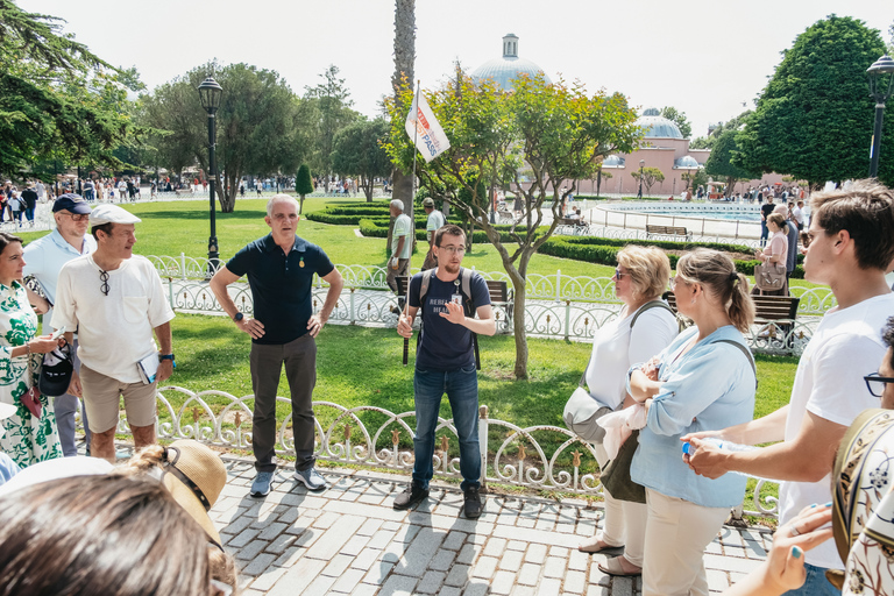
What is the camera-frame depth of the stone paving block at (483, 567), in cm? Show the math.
Opposite edges: (489, 556), (481, 578)
Actual size across the line of sight ~ 13.5 cm
Size in the image = sqrt((489 - 481)**2 + (578 - 556)**2) = 23 px
Focal length ~ 610 px
Distance from the camera = focal length * actual size / size in the image = 610 * 13.5 / 23 = 358.0 cm
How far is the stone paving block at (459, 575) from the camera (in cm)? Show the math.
Opposite edges: (460, 563), (454, 586)
Actual size across the line of sight ~ 13.6 cm
Size in the image = sqrt((460 - 454)**2 + (586 - 563)**2) = 24 px
Distance from the camera = focal length * actual size / size in the image = 610 * 13.6 / 24 = 345.7 cm
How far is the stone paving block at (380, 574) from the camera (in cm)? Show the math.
Opposite edges: (363, 581), (393, 564)
Actual size across the line of sight ~ 20.2 cm
Size in the image = sqrt((393 - 363)**2 + (581 - 564)**2) = 34 px
Distance from the camera = focal length * actual size / size in the image = 610 * 20.2 / 34 = 362.4 cm
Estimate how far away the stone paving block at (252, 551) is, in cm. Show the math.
Opposite edges: (241, 559), (263, 540)
Actual size across the line of sight ~ 18.0 cm
Size in the image = sqrt((263 - 241)**2 + (559 - 540)**2) = 29 px
Distance from the camera = focal length * actual size / size in the image = 610 * 18.0 / 29 = 378.6 cm
